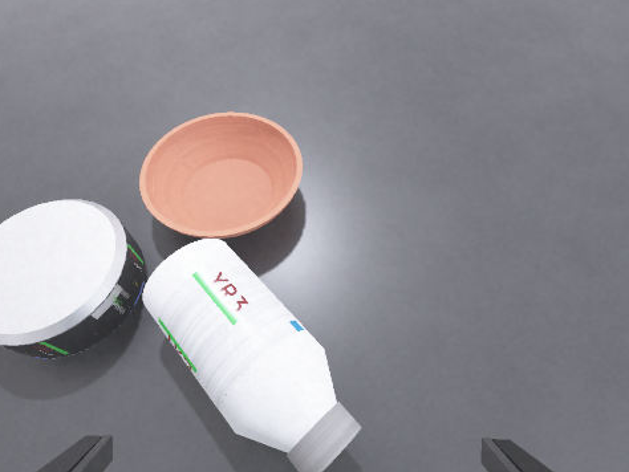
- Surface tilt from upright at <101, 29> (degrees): 90
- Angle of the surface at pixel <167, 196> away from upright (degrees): 42
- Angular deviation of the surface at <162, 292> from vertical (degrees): 55
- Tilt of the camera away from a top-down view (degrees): 31
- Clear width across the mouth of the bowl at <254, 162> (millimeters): 94
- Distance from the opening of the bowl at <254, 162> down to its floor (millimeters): 24
